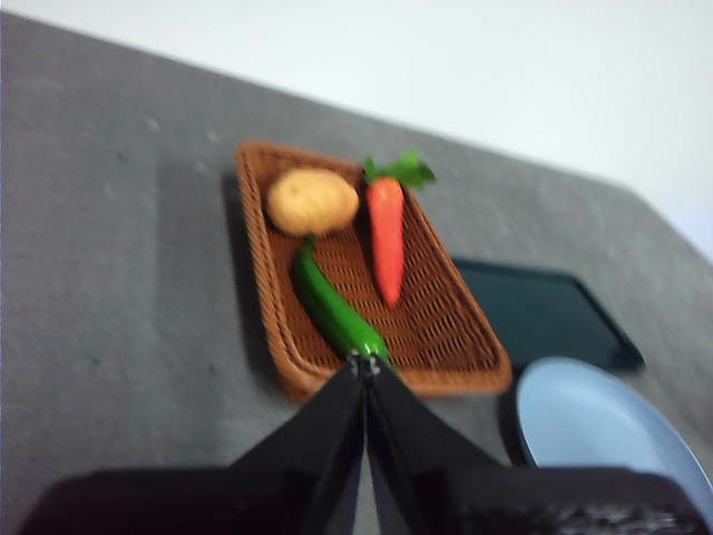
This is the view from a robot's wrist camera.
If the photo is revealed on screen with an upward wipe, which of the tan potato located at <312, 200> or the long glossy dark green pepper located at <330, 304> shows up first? The long glossy dark green pepper
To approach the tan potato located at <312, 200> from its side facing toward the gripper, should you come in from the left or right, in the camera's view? Right
